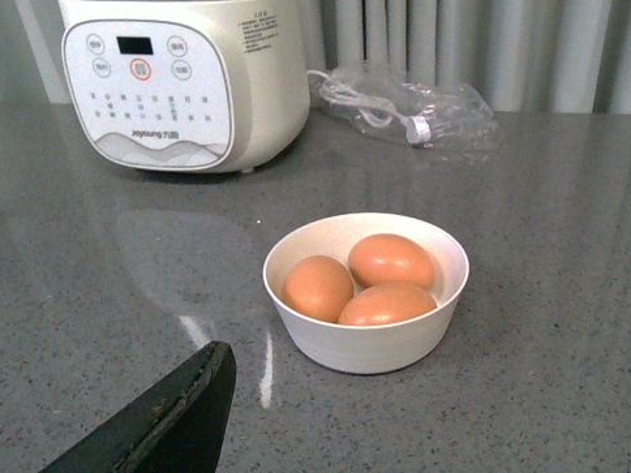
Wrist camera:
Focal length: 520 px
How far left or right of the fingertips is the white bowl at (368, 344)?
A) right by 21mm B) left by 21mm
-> B) left by 21mm
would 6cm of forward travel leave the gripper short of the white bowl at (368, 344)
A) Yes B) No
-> A) Yes
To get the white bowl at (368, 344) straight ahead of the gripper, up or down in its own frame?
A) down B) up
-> A) down
